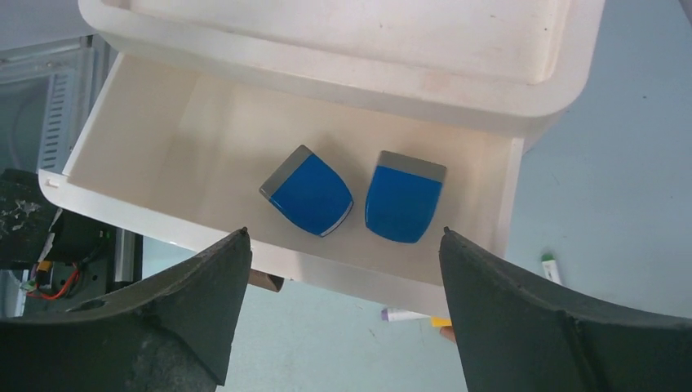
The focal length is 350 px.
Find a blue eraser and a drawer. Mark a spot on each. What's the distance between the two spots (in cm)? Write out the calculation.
Blue eraser: pixel (306, 191), depth ≈ 22.4 cm
Drawer: pixel (191, 134), depth ≈ 26.8 cm
Gap in the image plane ≈ 10.4 cm
Depth gap = 26.8 - 22.4 = 4.4 cm
Total distance = √(gap in the image plane² + depth gap²) = √(10.4² + 4.4²) = 11.3 cm
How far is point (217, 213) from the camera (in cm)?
24.7
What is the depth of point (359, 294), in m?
0.16
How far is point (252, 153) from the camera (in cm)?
25.6
